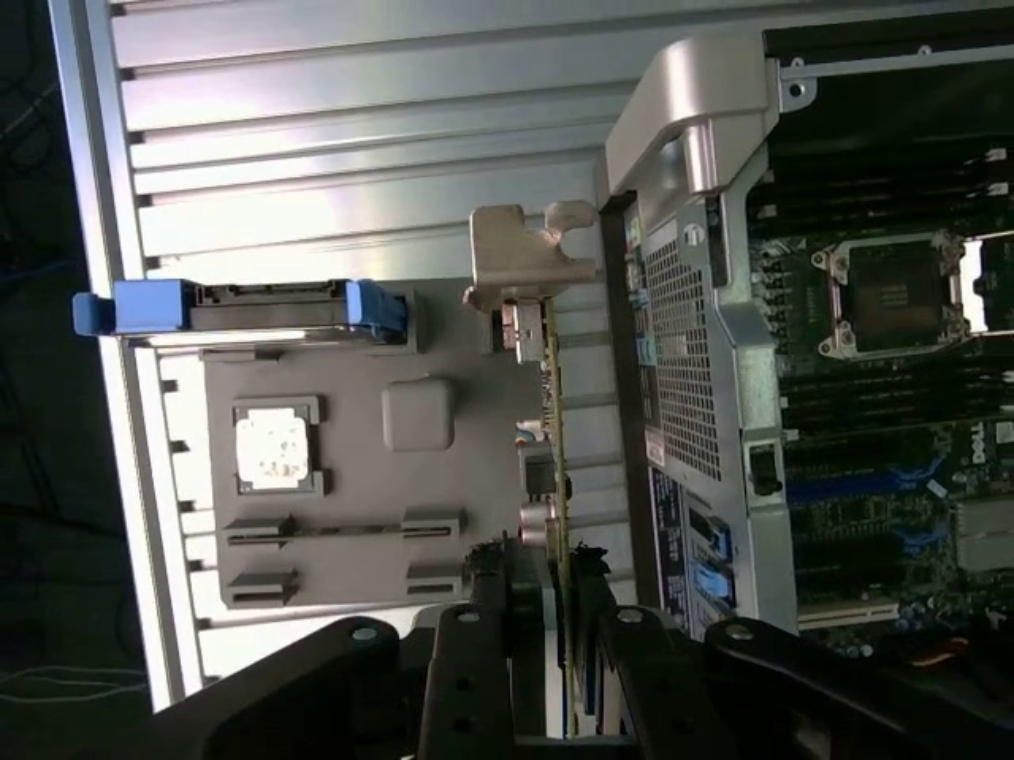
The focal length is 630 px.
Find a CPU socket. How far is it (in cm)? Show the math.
Position in the image: (892, 285)
Edges: (830, 301), (960, 291)
Apparent size = sqrt((960 - 830)^2 + (301 - 291)^2) = 130 px
Actual size: about 8.2 cm
Distance from the camera = focal length * actual size / apparent size = 630 * 8.2 / 130 = 39.7 cm
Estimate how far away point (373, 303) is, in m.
0.25
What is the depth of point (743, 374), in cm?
24.0
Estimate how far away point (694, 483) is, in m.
0.31
